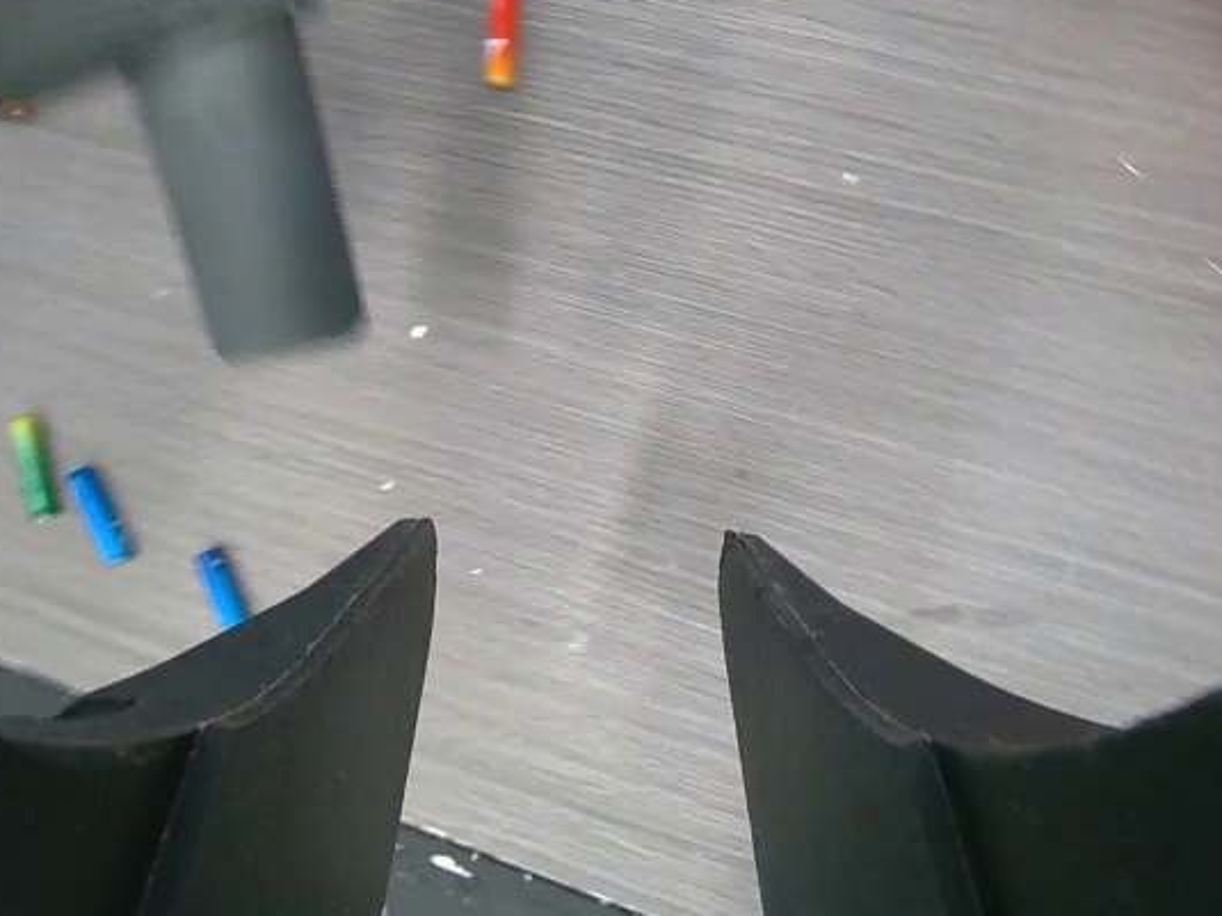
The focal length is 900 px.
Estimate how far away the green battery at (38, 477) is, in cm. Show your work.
True span ≈ 4.4 cm
Edge pixels: (24, 414), (48, 516)
Span in the image = √((48 − 24)² + (516 − 414)²) = 105 px
Depth = focal length × true span ÷ span in the image = 900 × 4.4 ÷ 105 = 37.7 cm
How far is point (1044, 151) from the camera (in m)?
0.313
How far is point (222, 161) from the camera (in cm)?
19.7
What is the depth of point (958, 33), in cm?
31.7
